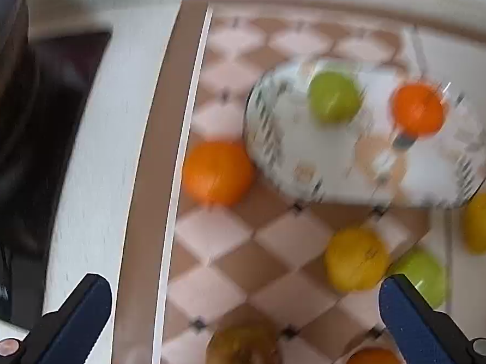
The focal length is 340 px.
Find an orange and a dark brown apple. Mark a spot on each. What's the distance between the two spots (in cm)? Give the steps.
Orange: pixel (218, 174), depth ~ 28.4 cm
Dark brown apple: pixel (242, 356), depth ~ 22.6 cm
Difference across the image ~ 13.9 cm
Depth difference = 28.4 - 22.6 = 5.8 cm
Total distance = sqrt(difference across the image**2 + depth difference**2) = sqrt(13.9**2 + 5.8**2) = 15.1 cm
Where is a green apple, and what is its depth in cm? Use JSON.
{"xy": [418, 262], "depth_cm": 25.6}
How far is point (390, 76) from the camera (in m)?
0.340
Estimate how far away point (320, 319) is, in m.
0.284
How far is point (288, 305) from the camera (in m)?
0.290
